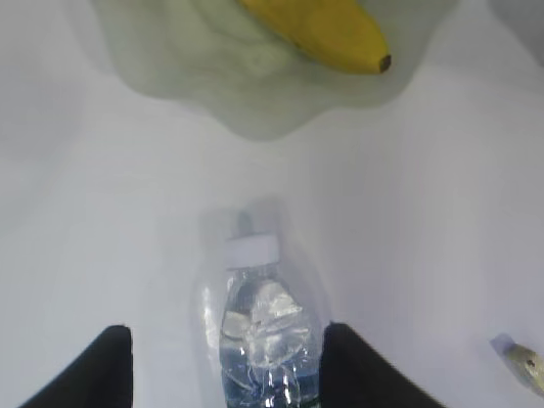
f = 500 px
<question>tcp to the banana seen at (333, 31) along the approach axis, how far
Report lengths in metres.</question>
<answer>0.189</answer>
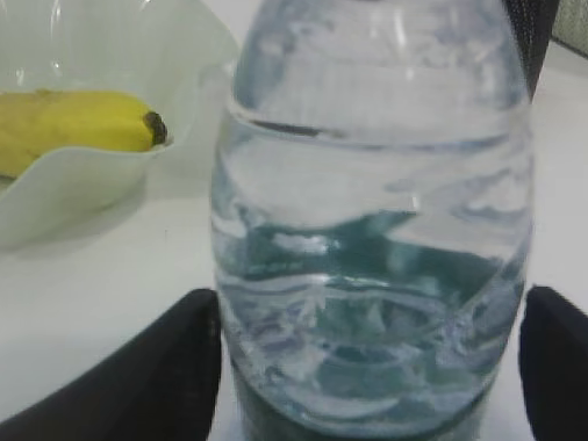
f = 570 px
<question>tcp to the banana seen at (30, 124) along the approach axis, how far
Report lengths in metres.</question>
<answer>0.122</answer>
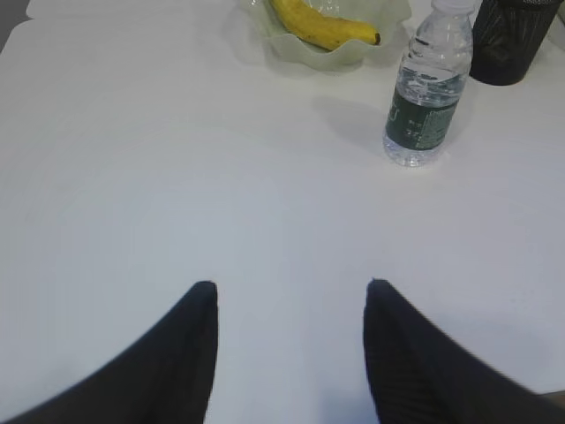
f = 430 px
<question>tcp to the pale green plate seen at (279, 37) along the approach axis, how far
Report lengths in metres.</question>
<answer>0.445</answer>
